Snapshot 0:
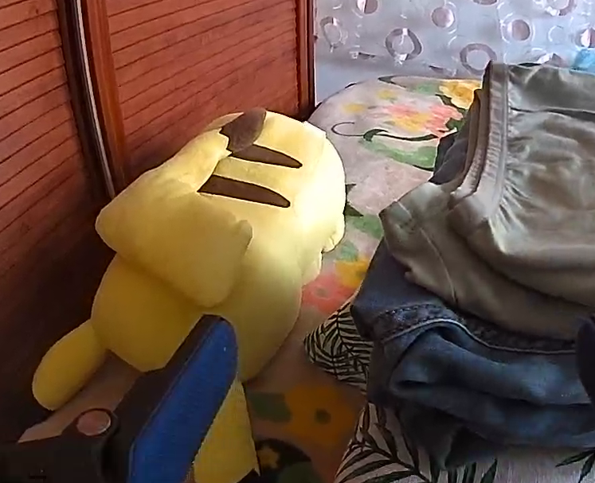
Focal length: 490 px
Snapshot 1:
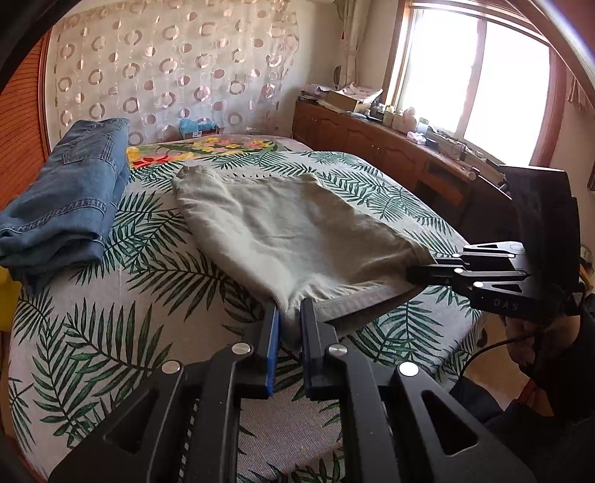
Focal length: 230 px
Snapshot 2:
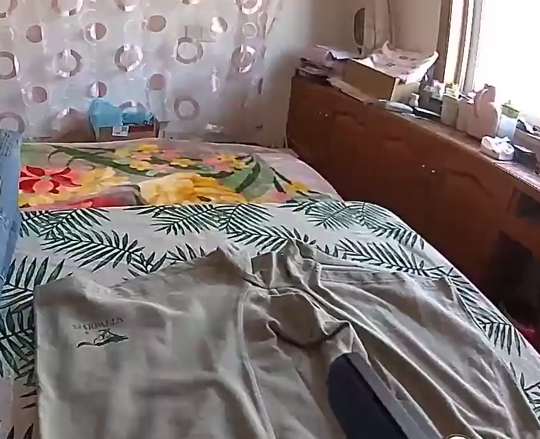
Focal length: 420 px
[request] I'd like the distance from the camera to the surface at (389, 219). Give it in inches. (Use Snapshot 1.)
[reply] 12.6 inches
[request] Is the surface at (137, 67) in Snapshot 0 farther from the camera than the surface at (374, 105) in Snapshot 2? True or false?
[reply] False
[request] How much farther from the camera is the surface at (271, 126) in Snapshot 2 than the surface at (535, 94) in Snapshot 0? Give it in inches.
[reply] 82.6 inches
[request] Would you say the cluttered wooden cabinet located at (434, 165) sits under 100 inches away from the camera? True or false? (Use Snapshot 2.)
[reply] True
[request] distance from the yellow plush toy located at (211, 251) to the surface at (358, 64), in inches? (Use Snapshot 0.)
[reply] 73.1 inches
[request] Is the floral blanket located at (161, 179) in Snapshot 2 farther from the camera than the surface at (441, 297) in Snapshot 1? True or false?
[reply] True
